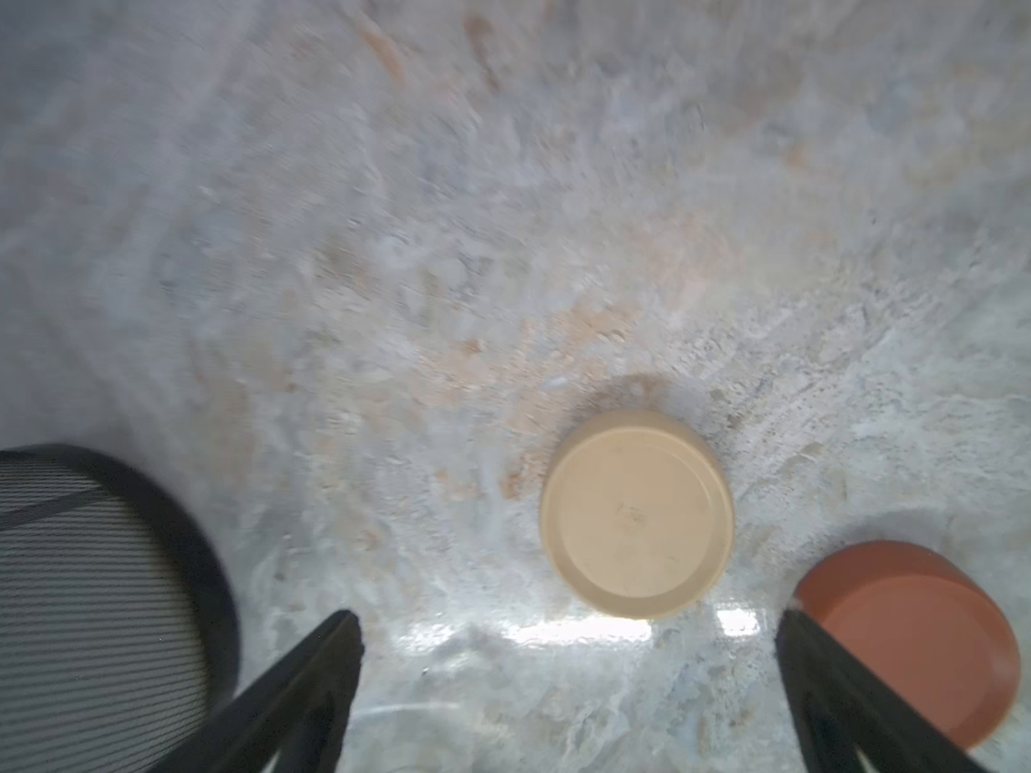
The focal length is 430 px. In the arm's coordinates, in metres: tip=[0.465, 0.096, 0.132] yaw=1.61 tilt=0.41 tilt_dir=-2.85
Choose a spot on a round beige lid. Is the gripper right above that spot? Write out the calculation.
Round beige lid: at (636, 515)
Where the gripper would land: (601, 498)
Gap right in the picture ≈ 0.015 m
Gap up in the picture ≈ -0.007 m
Picture right, in the arm's axes = (cos(yaw), sin(yaw)) = (cos(1.61), sin(1.61)) = (-0.039, 0.999)
Picture up, in the arm's axes = (-sin(yaw), cos(yaw)) = (-0.999, -0.039)
Move = gap right * picture right + gap up * picture up = 0.015 * (-0.039, 0.999) + (-0.007) * (-0.999, -0.039) = (0.006, 0.015) m
New position = tip + move = (0.465, 0.096) + (0.006, 0.015) = (0.471, 0.111) m
Length of the move = sqrt(0.006^2 + 0.015^2) = 0.016 m
Lined up (within 0.02 m)? 0.016 < 0.02, so yes
